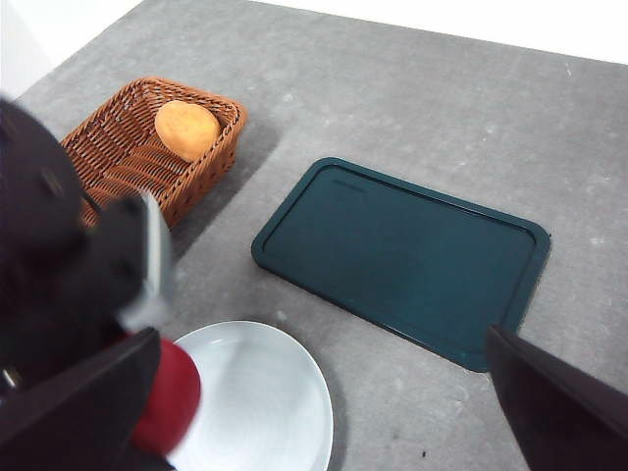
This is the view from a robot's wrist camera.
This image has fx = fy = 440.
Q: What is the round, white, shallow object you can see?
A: A plate
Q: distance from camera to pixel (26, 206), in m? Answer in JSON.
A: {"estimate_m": 0.166}
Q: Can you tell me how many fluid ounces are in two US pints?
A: Two US pints contain 32 US fluid ounces.
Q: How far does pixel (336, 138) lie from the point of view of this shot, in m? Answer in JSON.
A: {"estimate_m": 0.560}
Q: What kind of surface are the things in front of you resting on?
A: A mottled grey tabletop
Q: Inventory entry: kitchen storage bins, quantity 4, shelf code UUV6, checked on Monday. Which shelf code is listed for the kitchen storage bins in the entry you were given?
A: The shelf code listed for the kitchen storage bins is UUV6.
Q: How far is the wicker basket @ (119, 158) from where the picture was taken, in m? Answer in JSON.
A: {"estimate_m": 0.581}
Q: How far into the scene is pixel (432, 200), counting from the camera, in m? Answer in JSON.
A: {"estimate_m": 0.476}
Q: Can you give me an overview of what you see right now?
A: I see a grey surface with a dark green rectangular tray, a round white plate, and a brown wicker basket holding a yellow-orange rounded item. My dark gripper is at the left, with a red rounded object by its fingers above the plate.
